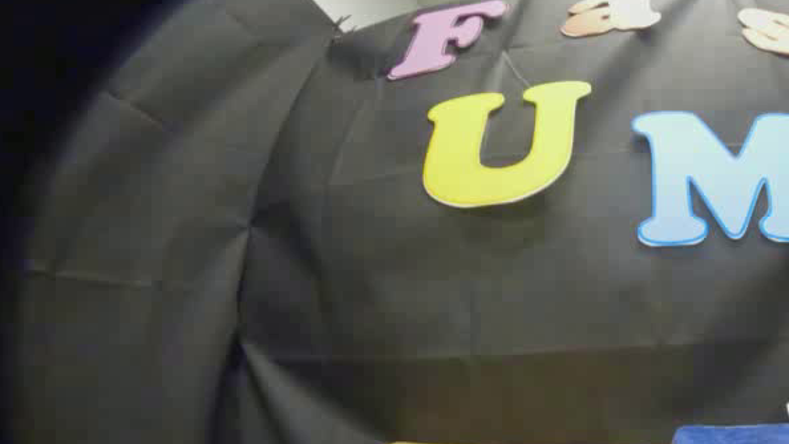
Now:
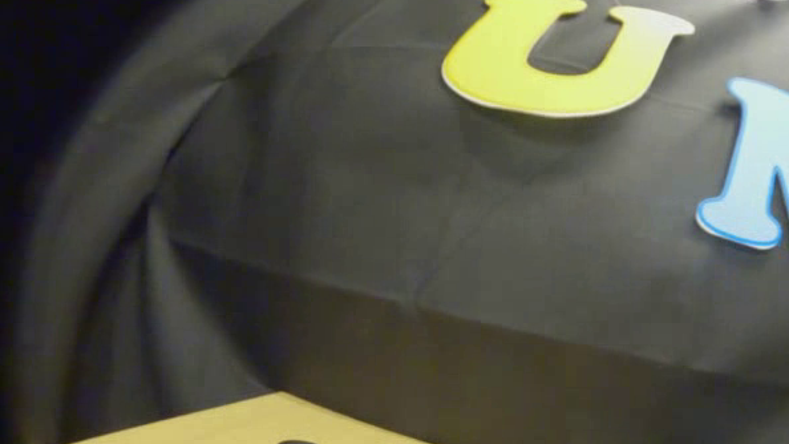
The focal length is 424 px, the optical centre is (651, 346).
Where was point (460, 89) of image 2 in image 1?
[444, 200]
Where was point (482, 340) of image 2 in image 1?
[524, 364]
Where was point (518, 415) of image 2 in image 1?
[563, 409]
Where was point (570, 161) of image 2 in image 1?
[540, 226]
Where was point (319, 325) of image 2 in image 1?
[411, 384]
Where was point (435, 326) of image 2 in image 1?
[489, 363]
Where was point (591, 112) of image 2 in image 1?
[540, 187]
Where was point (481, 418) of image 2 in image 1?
[539, 417]
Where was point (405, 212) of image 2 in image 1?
[443, 294]
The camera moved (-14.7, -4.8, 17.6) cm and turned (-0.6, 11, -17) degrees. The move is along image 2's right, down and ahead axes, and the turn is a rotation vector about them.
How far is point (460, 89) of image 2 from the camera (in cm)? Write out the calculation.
Match in image 1: (444, 200)
Lens distortion: too large to triangulate
Depth by eye ≈ 43.1 cm
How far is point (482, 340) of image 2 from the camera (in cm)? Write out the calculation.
Match in image 1: (524, 364)
Lens distortion: too large to triangulate
Depth by eye ≈ 46.9 cm
